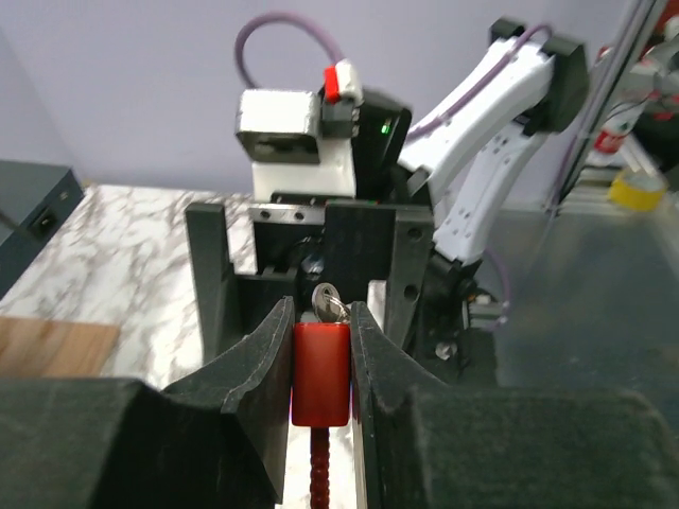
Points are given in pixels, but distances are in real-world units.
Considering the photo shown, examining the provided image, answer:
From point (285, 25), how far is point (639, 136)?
4.290 feet

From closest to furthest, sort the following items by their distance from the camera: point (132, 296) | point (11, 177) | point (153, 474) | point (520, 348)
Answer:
point (153, 474) → point (11, 177) → point (520, 348) → point (132, 296)

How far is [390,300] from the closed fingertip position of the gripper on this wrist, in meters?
0.09

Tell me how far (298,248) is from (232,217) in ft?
2.10

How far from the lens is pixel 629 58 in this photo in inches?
25.26

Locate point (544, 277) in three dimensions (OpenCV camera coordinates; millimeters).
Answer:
(370, 32, 756)

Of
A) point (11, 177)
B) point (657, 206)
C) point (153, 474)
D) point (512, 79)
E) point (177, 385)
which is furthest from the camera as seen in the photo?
point (657, 206)

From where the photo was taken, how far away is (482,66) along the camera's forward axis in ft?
1.34

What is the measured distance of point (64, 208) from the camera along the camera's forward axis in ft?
1.50

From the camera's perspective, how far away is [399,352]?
96 mm

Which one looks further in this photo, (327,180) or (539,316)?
(539,316)

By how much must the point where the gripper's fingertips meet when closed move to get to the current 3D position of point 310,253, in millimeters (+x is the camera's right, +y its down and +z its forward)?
(-14, -22, 111)

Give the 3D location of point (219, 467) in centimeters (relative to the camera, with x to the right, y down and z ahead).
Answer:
(-1.8, 3.0, 6.0)

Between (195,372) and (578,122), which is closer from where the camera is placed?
(195,372)

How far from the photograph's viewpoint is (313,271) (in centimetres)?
26.5

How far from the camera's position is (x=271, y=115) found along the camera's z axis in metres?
0.20

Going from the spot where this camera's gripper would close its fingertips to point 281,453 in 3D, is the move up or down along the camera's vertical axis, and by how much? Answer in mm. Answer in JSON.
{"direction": "down", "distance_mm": 35}

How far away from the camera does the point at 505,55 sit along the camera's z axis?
1.305ft

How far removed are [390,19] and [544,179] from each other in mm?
442

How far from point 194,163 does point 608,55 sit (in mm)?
796

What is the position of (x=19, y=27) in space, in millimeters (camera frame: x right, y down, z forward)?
(-558, -402, 714)

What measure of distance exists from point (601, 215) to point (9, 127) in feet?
3.81

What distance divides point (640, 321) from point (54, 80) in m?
1.15

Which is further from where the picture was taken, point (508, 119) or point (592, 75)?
point (592, 75)

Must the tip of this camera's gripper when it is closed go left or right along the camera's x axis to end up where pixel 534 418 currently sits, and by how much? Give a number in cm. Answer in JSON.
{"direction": "right", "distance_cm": 2.2}

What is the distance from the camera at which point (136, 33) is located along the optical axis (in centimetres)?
71.0

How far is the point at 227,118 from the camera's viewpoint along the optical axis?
819mm
